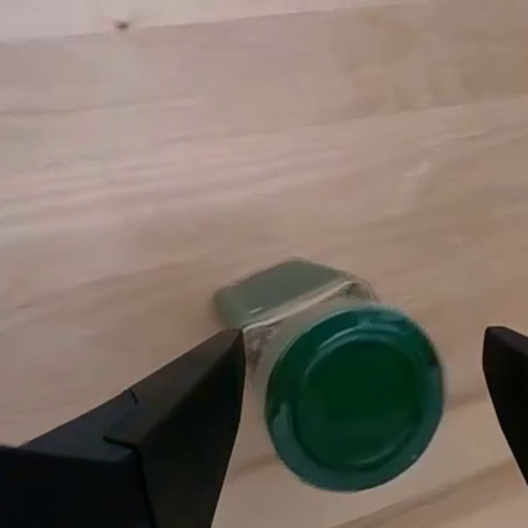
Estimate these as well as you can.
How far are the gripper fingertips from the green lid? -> 1.0 cm
